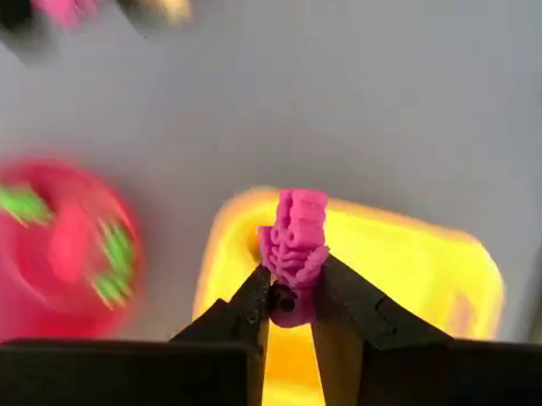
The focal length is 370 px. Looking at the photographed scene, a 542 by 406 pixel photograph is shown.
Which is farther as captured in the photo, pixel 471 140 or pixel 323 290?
pixel 471 140

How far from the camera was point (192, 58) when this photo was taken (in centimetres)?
23.5

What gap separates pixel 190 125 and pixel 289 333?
155 mm

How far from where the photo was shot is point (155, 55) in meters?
0.23

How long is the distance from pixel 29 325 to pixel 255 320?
0.741 feet

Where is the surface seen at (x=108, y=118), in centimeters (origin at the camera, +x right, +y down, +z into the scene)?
(-10.7, -5.6, 23.3)

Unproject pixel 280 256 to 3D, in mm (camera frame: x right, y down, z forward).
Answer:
(2, 14, 93)

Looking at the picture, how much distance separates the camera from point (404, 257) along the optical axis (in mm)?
259

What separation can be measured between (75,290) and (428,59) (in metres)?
0.28

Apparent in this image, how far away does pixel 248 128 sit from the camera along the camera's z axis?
0.798ft

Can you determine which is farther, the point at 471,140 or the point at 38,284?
the point at 471,140

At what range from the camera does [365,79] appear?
24.8cm

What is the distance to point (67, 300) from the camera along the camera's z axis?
0.24 m

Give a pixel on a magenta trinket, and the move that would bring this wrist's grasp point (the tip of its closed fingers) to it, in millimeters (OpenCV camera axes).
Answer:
(294, 250), offset (5, -8, -16)

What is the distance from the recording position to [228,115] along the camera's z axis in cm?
24.1

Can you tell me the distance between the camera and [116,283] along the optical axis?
220mm

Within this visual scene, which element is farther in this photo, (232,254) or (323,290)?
(232,254)

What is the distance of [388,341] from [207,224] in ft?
0.65
